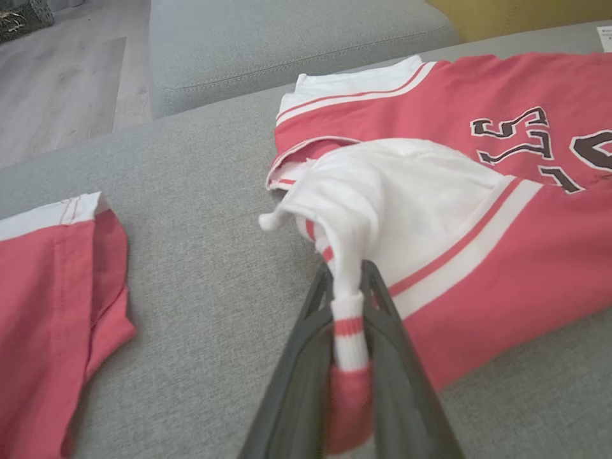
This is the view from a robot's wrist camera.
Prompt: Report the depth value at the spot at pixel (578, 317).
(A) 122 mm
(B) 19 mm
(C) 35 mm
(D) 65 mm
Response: A

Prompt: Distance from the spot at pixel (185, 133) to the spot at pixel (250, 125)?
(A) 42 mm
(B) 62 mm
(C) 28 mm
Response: B

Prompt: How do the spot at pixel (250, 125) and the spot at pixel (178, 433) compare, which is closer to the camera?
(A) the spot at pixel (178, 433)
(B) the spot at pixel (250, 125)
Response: A

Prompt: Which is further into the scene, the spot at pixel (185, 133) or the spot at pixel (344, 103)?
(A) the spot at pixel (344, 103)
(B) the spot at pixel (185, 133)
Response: B

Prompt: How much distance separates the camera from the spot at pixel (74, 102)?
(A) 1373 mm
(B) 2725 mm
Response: A

